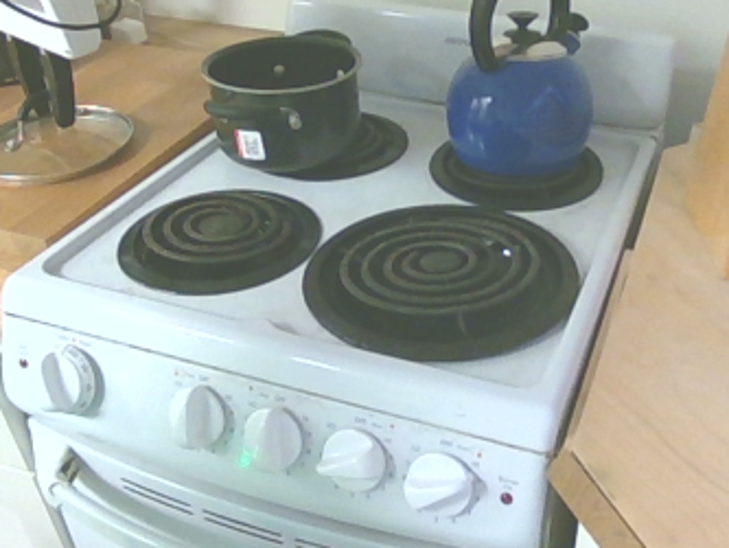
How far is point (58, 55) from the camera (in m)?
0.853
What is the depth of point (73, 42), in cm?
79.9
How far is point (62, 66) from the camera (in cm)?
86.5
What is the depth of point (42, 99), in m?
0.923
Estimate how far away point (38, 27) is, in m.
0.815
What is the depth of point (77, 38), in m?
0.801
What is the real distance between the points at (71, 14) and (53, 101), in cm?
12.7
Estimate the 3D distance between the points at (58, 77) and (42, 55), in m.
0.026
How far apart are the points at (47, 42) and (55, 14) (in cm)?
4.9
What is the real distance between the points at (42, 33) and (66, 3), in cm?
5.2
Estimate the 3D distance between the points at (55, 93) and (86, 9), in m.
0.116
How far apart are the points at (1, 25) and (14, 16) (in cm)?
3.6
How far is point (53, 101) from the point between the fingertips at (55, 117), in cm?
4.2
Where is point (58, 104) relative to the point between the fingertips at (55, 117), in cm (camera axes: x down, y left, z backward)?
-0.7, -1.9, 3.7
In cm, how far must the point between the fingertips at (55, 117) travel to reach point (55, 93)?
5.3
